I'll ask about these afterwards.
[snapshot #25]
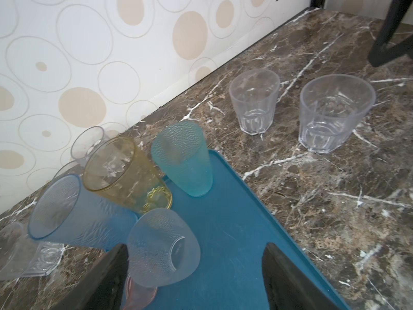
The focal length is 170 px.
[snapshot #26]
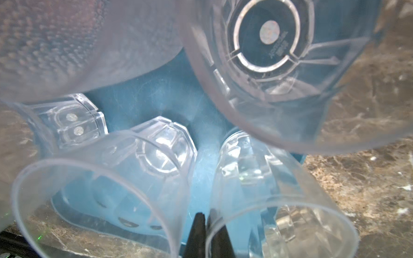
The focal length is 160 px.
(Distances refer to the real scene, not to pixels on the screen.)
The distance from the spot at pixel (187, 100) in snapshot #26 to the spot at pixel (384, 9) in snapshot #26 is 151 mm.
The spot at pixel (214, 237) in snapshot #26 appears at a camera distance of 71 mm.
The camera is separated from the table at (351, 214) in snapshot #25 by 253 mm.
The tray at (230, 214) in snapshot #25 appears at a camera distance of 288 mm.
